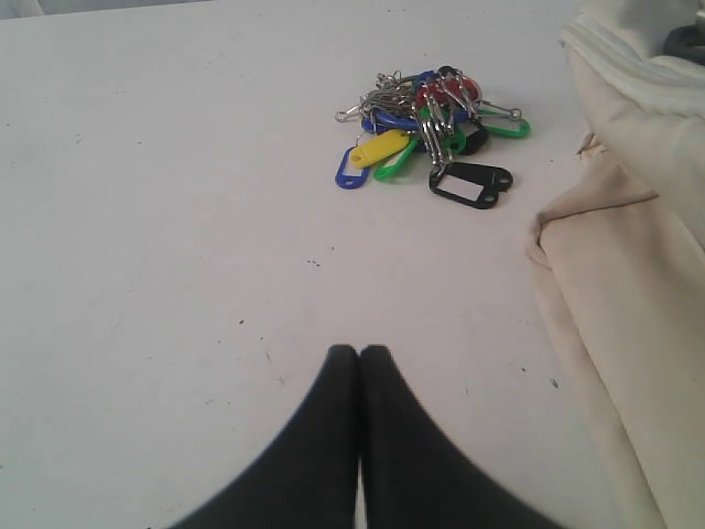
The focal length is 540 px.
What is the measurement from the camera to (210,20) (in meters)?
0.615

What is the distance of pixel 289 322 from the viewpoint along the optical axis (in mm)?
298

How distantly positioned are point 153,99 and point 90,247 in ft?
0.626

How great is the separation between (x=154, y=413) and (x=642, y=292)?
24.0 centimetres

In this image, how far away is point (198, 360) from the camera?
285 millimetres

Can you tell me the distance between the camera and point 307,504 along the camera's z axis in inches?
2.49

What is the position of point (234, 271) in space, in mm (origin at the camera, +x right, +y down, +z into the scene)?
(-71, 19, 329)

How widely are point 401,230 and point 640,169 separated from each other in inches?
7.33

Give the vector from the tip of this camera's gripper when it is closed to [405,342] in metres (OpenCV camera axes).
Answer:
(0.027, 0.021, 0.163)

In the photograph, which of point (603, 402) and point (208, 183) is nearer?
point (603, 402)

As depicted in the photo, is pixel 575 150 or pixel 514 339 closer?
pixel 514 339

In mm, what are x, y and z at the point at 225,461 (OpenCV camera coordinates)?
(-56, 99, 246)

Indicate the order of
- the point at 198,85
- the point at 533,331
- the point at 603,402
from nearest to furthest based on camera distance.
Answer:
1. the point at 603,402
2. the point at 533,331
3. the point at 198,85

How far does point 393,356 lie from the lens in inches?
10.92

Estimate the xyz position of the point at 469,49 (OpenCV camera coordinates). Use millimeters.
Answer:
(113, -181, 516)

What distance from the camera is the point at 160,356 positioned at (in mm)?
289

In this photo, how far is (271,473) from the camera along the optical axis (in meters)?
0.071

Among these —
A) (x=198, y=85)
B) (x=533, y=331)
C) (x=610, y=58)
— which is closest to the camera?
(x=610, y=58)

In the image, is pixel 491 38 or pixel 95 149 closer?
pixel 95 149

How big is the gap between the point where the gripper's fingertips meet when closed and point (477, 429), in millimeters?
148

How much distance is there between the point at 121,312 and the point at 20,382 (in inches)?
2.33

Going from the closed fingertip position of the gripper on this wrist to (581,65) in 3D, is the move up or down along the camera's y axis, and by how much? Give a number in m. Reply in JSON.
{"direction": "up", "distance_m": 0.101}

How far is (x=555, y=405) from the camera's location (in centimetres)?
25.2

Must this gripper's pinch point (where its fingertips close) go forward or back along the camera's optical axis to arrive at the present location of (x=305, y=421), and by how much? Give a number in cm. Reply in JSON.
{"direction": "back", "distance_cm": 3.5}

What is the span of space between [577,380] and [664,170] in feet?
0.445

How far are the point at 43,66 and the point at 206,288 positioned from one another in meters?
0.393

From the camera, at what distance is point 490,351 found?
27.5 centimetres
